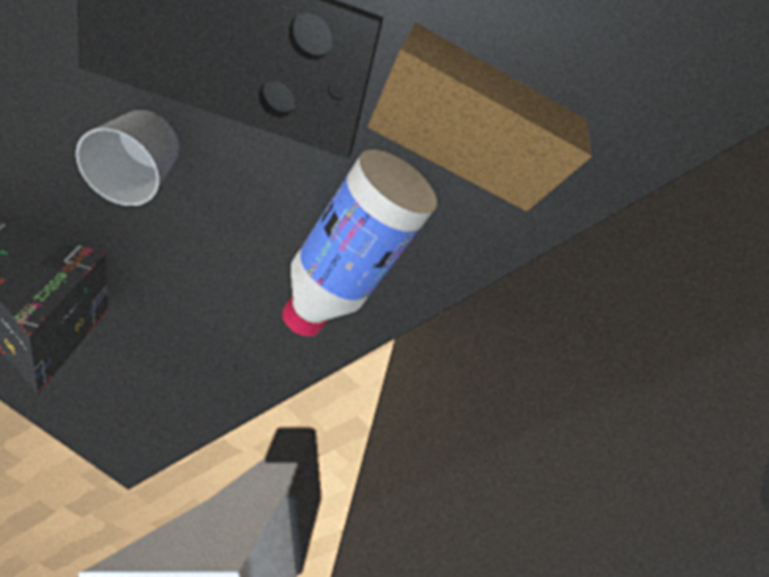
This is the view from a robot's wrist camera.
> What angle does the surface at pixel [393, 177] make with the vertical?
around 0 deg
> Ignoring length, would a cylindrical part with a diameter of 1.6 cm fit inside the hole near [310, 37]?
yep
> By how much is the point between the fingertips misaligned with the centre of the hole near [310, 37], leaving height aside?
around 13.3 cm
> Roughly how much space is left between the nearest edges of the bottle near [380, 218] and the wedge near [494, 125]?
around 0.8 cm
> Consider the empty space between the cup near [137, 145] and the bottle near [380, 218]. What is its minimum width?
around 9.4 cm
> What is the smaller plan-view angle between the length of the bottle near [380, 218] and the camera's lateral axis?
around 59 deg
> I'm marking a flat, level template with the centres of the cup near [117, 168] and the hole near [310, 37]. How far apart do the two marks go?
around 13.9 cm
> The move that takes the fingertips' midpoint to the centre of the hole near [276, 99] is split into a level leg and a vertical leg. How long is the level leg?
around 16.1 cm
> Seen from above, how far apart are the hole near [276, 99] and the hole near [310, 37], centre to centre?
around 4.5 cm
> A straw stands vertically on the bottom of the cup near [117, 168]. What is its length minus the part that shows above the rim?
around 4.2 cm
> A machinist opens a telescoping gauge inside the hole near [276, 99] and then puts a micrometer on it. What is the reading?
around 2.2 cm
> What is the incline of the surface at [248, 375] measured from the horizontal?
around 0 deg
